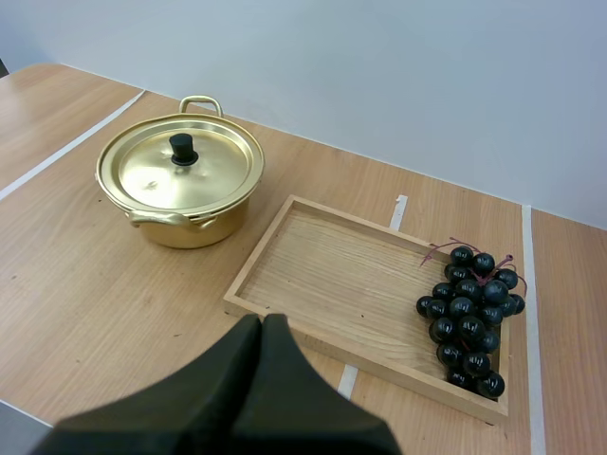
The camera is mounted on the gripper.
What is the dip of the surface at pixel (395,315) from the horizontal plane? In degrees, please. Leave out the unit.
0
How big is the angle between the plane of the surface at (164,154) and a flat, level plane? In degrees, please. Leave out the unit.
9
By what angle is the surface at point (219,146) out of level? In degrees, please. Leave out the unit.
15
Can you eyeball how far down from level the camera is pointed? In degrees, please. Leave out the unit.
48
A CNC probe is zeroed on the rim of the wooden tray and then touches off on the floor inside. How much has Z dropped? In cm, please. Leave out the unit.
1.6
